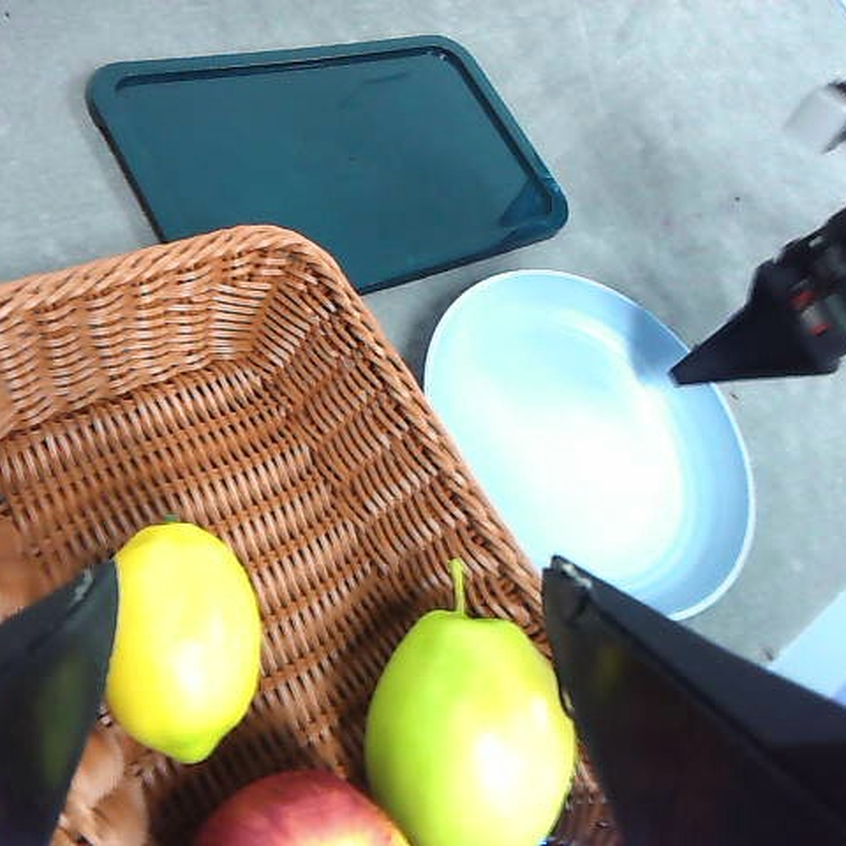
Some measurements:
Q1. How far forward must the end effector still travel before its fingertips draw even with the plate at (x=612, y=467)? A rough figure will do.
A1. 30 centimetres

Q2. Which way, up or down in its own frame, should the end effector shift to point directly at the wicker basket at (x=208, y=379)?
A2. Down

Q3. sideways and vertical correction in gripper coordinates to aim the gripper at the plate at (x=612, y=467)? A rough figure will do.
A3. Right: 16 centimetres / down: 11 centimetres

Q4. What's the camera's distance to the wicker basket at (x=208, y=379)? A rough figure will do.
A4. 37 centimetres

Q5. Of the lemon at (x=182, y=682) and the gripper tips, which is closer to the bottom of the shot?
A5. The lemon at (x=182, y=682)

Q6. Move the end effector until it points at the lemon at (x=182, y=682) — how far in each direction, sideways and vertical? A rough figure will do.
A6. Left: 5 centimetres / down: 9 centimetres

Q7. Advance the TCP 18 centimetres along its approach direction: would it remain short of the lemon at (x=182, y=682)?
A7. Nope

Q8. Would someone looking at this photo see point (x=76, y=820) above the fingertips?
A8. Nope

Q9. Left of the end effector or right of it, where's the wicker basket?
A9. Left

